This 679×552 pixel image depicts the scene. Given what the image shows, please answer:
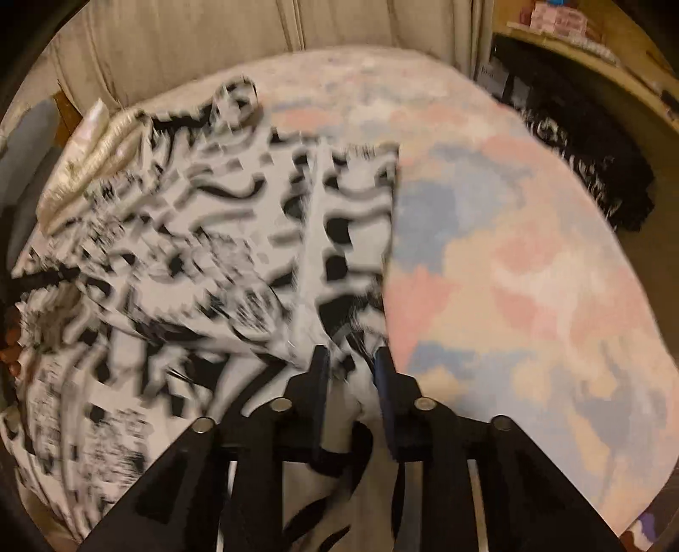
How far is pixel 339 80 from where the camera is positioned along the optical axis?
0.539 meters

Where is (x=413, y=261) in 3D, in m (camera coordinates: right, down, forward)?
(0.062, -0.024, 0.226)

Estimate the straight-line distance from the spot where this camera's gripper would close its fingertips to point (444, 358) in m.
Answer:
0.088

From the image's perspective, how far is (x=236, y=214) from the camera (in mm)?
244

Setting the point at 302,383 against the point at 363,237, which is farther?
the point at 363,237

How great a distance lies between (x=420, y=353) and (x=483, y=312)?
0.067 metres

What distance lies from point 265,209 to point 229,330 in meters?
0.131

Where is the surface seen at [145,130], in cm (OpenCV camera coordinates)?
(-40.7, -32.4, 34.9)

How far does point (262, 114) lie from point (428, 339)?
0.529 meters

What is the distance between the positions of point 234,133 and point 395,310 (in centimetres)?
39.2

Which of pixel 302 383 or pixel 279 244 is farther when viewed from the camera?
pixel 279 244

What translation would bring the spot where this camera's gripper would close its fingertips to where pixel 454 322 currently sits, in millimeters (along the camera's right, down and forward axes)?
(86, -9, 64)

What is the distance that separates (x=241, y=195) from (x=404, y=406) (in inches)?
10.53

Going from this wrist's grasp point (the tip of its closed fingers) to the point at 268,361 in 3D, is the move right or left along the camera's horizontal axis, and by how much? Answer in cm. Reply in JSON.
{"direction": "left", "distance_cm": 5.3}

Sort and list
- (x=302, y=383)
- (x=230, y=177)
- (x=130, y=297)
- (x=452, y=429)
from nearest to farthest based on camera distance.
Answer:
(x=452, y=429) < (x=302, y=383) < (x=130, y=297) < (x=230, y=177)

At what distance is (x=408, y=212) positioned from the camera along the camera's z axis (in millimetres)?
262

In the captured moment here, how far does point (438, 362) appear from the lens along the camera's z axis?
176 mm

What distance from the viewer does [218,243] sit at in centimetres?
22.4

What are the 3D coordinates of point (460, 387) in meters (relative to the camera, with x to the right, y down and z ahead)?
(0.083, 0.070, 0.163)

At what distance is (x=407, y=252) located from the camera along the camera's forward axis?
23.0 cm

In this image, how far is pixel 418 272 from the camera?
0.219 m

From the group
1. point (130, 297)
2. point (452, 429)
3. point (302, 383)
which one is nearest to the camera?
point (452, 429)

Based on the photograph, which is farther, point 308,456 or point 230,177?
point 230,177

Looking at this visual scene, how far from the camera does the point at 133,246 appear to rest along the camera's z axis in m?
0.229

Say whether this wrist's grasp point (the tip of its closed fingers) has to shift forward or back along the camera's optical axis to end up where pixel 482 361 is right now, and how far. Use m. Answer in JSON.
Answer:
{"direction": "forward", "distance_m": 0.043}

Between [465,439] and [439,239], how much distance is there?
20.8 centimetres

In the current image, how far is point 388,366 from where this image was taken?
4.06 inches
